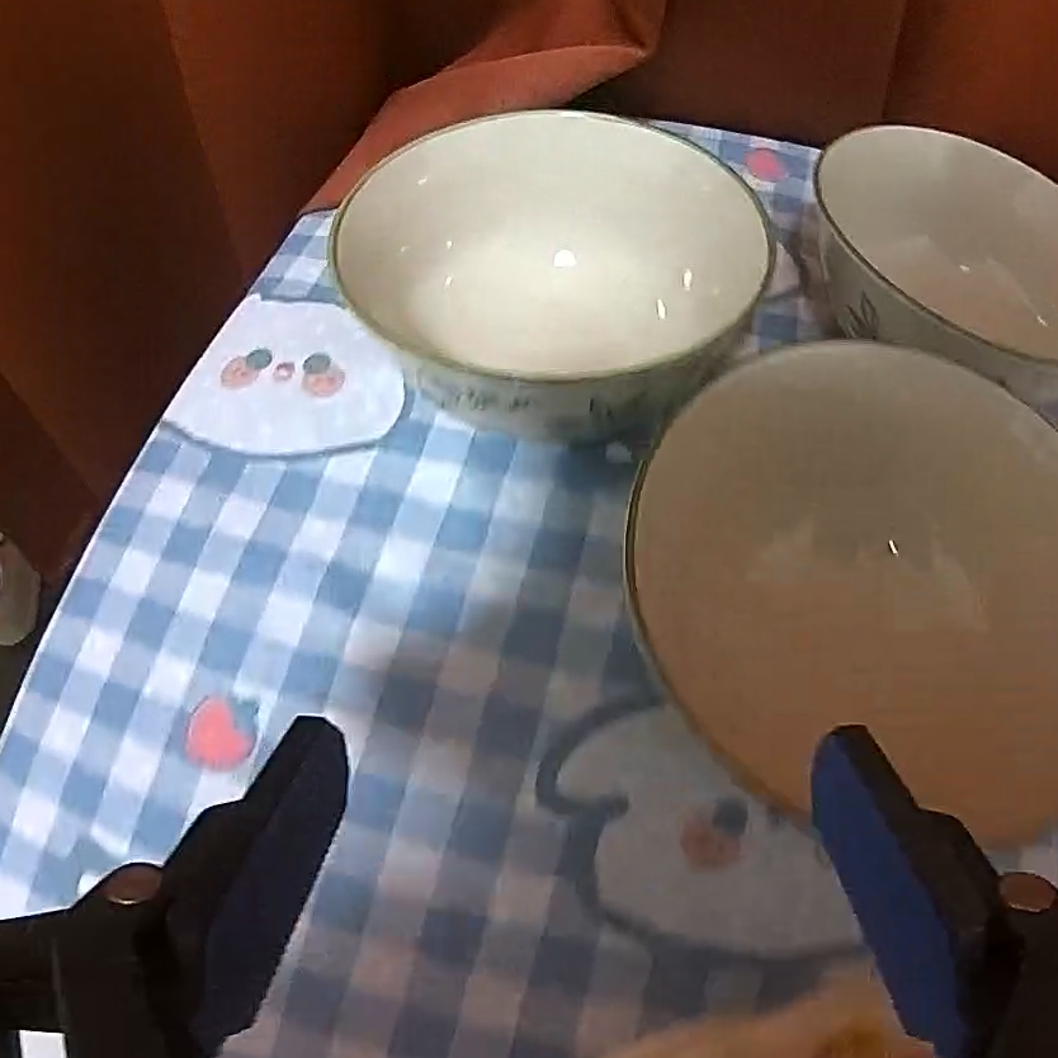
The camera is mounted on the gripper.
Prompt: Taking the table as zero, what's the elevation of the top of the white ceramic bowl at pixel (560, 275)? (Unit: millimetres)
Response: 71

